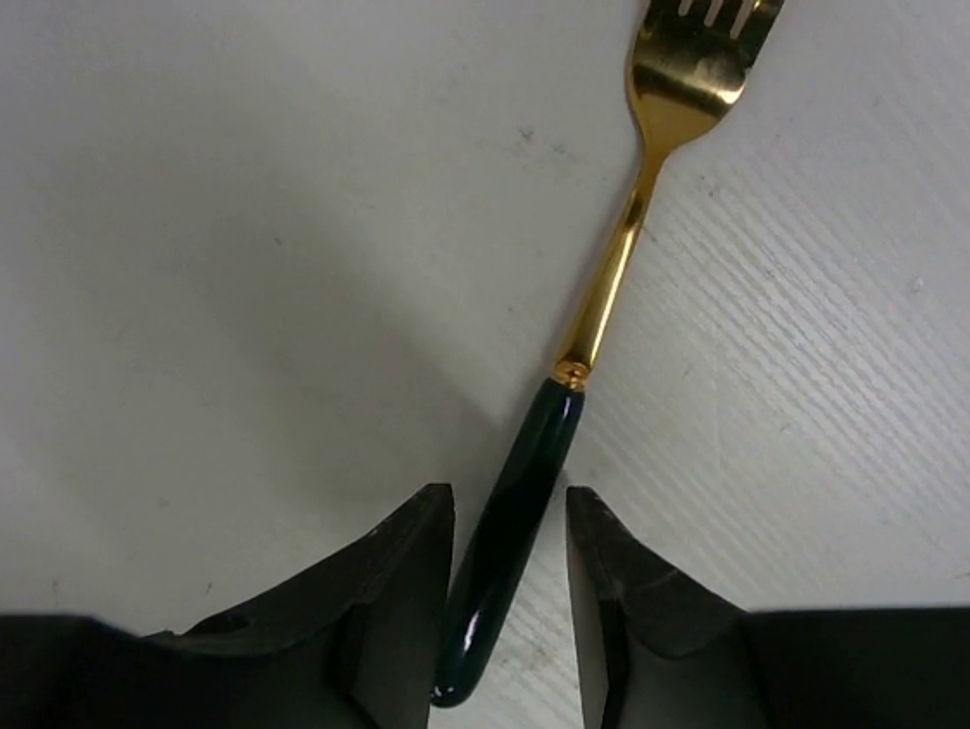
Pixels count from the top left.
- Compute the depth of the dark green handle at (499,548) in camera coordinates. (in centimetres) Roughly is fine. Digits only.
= 15
